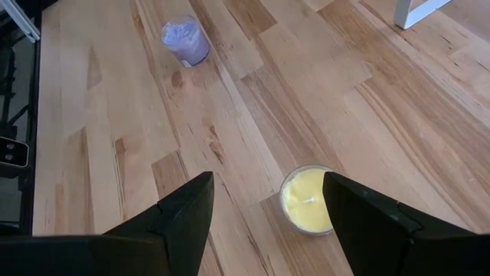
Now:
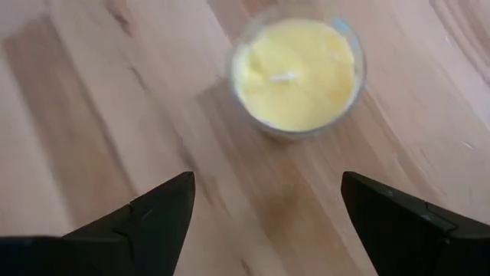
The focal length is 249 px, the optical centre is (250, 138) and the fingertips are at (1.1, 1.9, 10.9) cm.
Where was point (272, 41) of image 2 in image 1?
[302, 179]
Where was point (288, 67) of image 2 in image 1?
[311, 194]
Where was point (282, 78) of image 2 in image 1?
[308, 201]
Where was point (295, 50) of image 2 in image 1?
[315, 185]
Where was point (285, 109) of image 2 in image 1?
[311, 218]
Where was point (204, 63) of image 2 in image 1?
[265, 182]
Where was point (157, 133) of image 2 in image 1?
[235, 223]
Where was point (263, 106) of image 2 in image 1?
[299, 216]
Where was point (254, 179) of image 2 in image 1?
[295, 259]
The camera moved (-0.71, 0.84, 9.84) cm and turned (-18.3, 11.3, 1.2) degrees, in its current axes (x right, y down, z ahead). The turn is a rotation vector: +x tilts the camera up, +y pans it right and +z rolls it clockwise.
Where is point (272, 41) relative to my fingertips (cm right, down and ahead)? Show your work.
Match in image 1: (302, 179)
Lens distortion: small
Without the rotation = (302, 179) rotated by (18.3, -11.3, -1.2) degrees = (252, 98)
Disparity in y = 98 - 41 = 57 px
Pixels from centre = 98 - 138 = -40 px
Depth = (focal length * move down - pixels from centre * move ahead) / disparity = (249 * 0.84 - (-40) * 9.84) / 57 = (209.16 - (-393.6)) / 57 = 602.76 / 57 = 10.6 cm
Right of the camera = (x - centre x) * depth / focal length = (272 - 250) * 10.6 / 249 = 0.9 cm
Down from the camera = (y - centre y) * depth / focal length = (41 - 138) * 10.6 / 249 = -4.1 cm
From the fingertips = (right, down, depth) - fingertips = (0.9, -4.1, 10.6) - (1.1, 1.9, 10.9) = (-0.2, -6.0, -0.3) cm
Between the fingers? no
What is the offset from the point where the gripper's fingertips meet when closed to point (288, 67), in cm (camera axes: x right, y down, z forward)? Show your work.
Match in image 1: (311, 194)
Lens distortion: small
Without the rotation = (311, 194) rotated by (18.3, -11.3, -1.2) degrees = (260, 112)
Disparity in y = 112 - 67 = 45 px
Pixels from centre = 112 - 138 = -26 px
Depth = (focal length * move down - pixels from centre * move ahead) / disparity = (249 * 0.84 - (-26) * 9.84) / 45 = (209.16 - (-255.84)) / 45 = 465 / 45 = 10.3 cm
Right of the camera = (x - centre x) * depth / focal length = (288 - 250) * 10.3 / 249 = 1.6 cm
Down from the camera = (y - centre y) * depth / focal length = (67 - 138) * 10.3 / 249 = -2.9 cm
From the fingertips = (right, down, depth) - fingertips = (1.6, -2.9, 10.3) - (1.1, 1.9, 10.9) = (0.5, -4.8, -0.6) cm
Between the fingers? no
